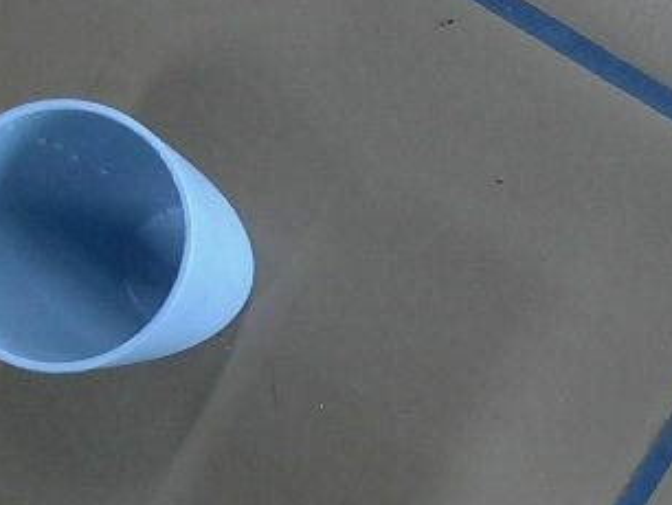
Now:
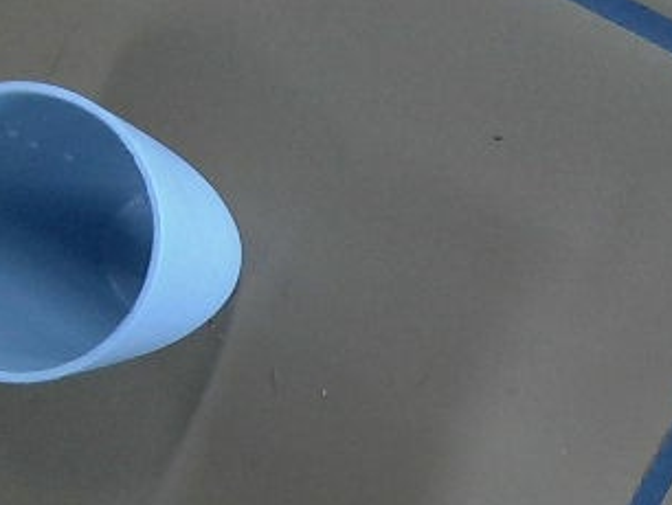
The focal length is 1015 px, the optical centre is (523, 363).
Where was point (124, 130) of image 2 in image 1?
[165, 151]
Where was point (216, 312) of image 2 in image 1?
[225, 326]
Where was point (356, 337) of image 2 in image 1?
[355, 356]
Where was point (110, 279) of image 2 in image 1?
[128, 288]
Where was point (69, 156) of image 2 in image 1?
[103, 172]
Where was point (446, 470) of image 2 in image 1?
[431, 487]
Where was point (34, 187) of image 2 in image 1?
[68, 197]
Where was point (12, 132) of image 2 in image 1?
[57, 145]
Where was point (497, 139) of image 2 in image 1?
[498, 182]
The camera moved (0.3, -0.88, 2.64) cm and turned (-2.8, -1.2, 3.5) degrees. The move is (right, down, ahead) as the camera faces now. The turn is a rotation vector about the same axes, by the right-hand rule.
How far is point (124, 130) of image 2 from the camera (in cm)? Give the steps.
In image 1: (165, 151)
Lens distortion: small
Without the rotation = (165, 151) rotated by (2.8, 1.2, -3.5) degrees = (171, 122)
Disparity in x = 171 - 124 = 47 px
Pixels from centre = 171 - 523 = -352 px
Depth = (focal length × move right - pixels from centre × move ahead) / disparity = (1015 × 0.3 - (-352) × 2.64) / 47 = (304.5 - (-929.28)) / 47 = 1233.78 / 47 = 26.3 cm
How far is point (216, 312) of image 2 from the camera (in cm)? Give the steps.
In image 1: (225, 326)
Lens distortion: small
Without the rotation = (225, 326) rotated by (2.8, 1.2, -3.5) degrees = (244, 294)
Disparity in x = 244 - 216 = 28 px
Pixels from centre = 244 - 523 = -279 px
Depth = (focal length × move right - pixels from centre × move ahead) / disparity = (1015 × 0.3 - (-279) × 2.64) / 28 = (304.5 - (-736.56)) / 28 = 1041.06 / 28 = 37.2 cm
